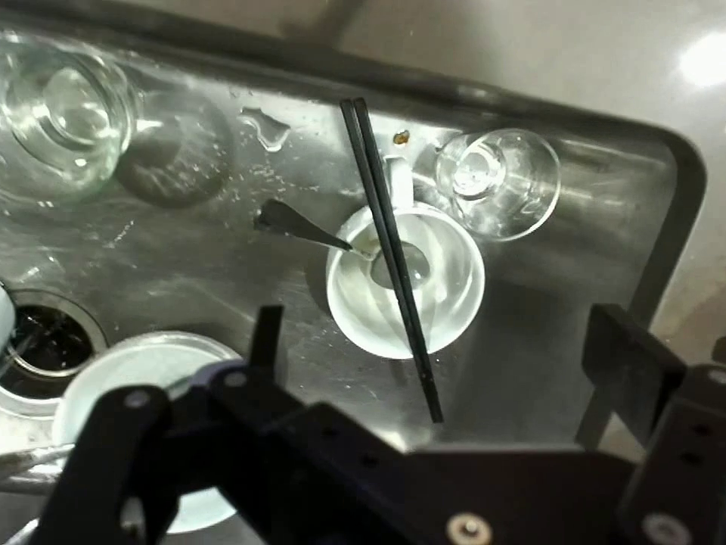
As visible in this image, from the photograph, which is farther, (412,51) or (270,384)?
(412,51)

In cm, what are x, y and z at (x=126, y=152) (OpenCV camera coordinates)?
(-17.6, -8.9, 40.5)

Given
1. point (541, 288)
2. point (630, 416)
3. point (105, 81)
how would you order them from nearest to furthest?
point (630, 416)
point (105, 81)
point (541, 288)

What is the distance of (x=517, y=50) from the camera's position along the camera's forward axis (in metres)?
0.238

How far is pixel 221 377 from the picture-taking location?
114 mm

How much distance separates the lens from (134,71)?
1.265 ft

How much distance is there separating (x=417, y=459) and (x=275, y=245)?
1.224 feet

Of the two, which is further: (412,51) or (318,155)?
(318,155)

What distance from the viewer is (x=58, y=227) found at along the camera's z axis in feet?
1.370

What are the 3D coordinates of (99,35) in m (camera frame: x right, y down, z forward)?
(-0.180, -0.162, 0.371)

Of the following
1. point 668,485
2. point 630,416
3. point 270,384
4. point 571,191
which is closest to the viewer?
point 668,485

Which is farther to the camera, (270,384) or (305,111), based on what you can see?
(305,111)

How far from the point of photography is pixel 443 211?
44.6 cm

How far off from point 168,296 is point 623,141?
345 mm

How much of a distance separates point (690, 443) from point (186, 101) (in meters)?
0.388

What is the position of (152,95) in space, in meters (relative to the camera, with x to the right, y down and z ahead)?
(-0.152, -0.128, 0.394)

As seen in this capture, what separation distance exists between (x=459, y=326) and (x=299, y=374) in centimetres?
16.2

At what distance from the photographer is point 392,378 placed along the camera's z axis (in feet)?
1.639

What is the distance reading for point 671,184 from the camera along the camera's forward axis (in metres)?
0.295

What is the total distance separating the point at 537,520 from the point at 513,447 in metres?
0.438

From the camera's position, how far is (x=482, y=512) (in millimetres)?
73

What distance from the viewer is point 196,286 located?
0.451 m

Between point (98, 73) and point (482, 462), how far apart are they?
15.43 inches
